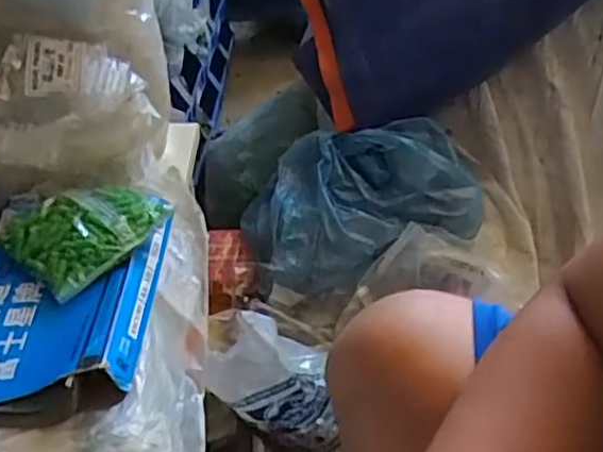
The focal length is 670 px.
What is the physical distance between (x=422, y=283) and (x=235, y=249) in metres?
0.271

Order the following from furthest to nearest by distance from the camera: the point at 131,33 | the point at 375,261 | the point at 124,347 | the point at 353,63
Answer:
the point at 353,63, the point at 375,261, the point at 131,33, the point at 124,347

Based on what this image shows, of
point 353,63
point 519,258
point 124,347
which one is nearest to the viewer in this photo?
point 124,347

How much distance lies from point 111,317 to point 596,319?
360 mm

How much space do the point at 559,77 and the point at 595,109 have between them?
7.6cm

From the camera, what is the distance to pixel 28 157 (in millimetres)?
642

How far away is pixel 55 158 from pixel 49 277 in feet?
0.395

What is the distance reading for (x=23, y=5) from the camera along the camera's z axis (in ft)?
2.256

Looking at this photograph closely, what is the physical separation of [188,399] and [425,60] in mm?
662

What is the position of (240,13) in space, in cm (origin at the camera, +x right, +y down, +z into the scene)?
(-17.3, -61.9, 195.4)

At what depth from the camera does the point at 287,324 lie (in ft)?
2.669

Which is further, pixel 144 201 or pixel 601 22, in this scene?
pixel 601 22

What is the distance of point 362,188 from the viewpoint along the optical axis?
87.4 centimetres

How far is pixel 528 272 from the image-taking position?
90.9 centimetres

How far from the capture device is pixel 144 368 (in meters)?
0.569

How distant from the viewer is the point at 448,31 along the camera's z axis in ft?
3.211

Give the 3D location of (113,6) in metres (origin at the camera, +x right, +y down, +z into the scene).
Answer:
(-0.187, -0.220, 0.684)

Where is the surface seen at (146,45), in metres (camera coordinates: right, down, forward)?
(-0.163, -0.193, 0.724)

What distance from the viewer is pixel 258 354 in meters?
0.653

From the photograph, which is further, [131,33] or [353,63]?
[353,63]

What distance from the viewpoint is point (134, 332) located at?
1.766 feet

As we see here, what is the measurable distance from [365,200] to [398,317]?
0.421 metres

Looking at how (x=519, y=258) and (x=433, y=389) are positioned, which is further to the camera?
(x=519, y=258)
